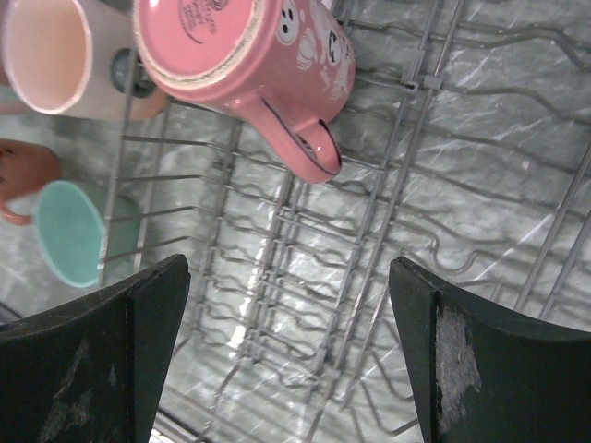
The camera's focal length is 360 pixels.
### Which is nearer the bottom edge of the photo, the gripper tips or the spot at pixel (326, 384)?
The spot at pixel (326, 384) is nearer the bottom of the photo than the gripper tips.

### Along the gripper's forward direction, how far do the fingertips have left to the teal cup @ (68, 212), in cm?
It's 13.9 cm.

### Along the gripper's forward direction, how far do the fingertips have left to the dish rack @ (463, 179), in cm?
It's 9.8 cm.

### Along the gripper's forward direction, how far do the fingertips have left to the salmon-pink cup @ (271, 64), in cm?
It's 7.7 cm.

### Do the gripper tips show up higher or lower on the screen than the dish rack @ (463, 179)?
The gripper tips are lower in the photo.

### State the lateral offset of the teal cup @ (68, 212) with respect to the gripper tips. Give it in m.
Roughly 0.220 m left for the teal cup @ (68, 212).

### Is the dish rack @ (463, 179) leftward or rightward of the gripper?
Right, judging by the image.

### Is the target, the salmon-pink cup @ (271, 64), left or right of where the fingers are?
Confirmed: left.

